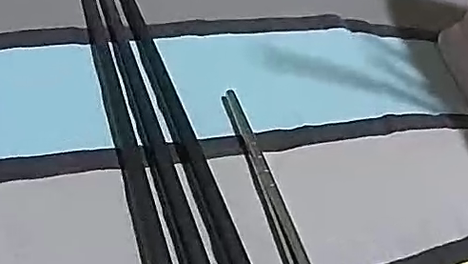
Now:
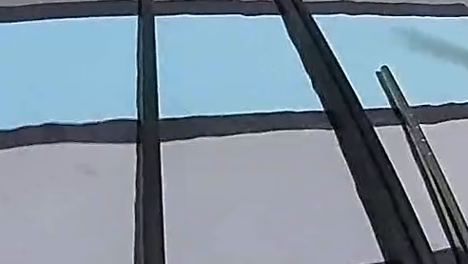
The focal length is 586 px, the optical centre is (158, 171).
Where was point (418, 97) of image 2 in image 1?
[267, 122]
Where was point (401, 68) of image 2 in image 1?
[251, 90]
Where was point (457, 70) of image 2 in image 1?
[323, 87]
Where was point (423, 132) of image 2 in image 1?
[267, 161]
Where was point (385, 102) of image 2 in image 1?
[229, 130]
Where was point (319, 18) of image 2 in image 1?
[161, 42]
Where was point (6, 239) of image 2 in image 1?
out of view
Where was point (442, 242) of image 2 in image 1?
out of view
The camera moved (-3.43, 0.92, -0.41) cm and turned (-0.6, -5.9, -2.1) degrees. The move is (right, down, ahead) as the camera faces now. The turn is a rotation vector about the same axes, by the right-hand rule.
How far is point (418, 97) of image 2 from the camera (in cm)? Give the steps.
Match in image 1: (267, 122)
Lens distortion: too large to triangulate
Estimated depth ≈ 18.7 cm
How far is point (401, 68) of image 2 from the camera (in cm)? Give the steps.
Match in image 1: (251, 90)
Lens distortion: too large to triangulate
Estimated depth ≈ 19.4 cm
